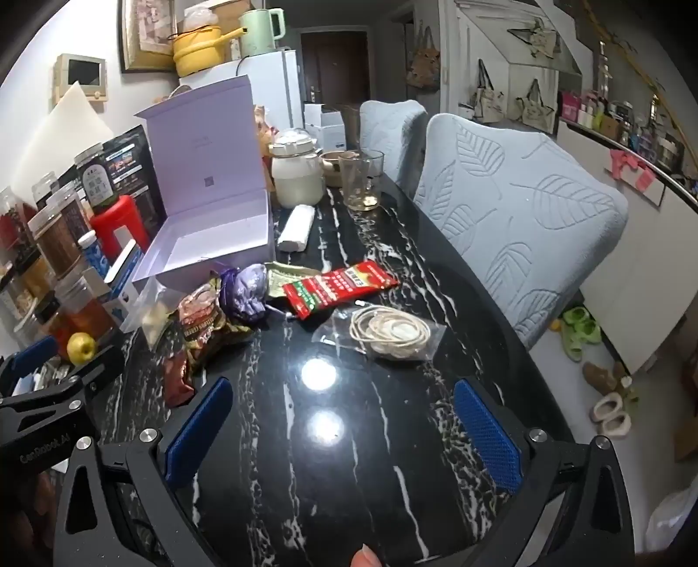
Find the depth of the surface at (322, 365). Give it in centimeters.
In camera coordinates, the surface at (322, 365) has a depth of 26.6 centimeters.
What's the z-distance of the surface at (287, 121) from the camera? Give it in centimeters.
The distance from the camera to the surface at (287, 121) is 95.2 centimeters.
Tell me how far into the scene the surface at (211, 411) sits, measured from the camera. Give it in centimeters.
Relative to the camera, the surface at (211, 411) sits at a depth of 8.7 centimeters.
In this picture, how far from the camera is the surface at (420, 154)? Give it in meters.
The surface at (420, 154) sits 0.613 meters from the camera.
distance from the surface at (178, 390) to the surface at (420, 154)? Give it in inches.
In the real scene, the surface at (178, 390) and the surface at (420, 154) are separated by 28.1 inches, point to point.
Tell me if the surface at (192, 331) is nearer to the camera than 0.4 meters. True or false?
true
